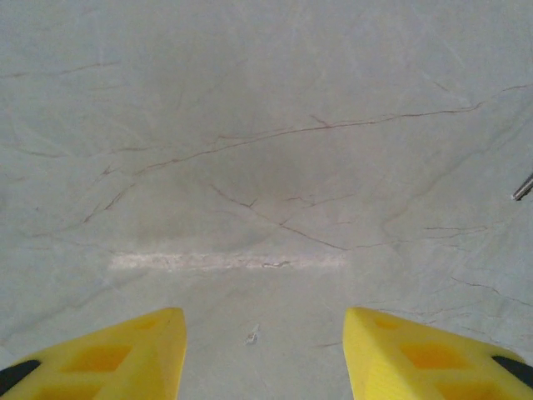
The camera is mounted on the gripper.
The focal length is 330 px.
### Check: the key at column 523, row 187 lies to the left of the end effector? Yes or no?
no

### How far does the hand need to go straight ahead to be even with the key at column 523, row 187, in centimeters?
6.0

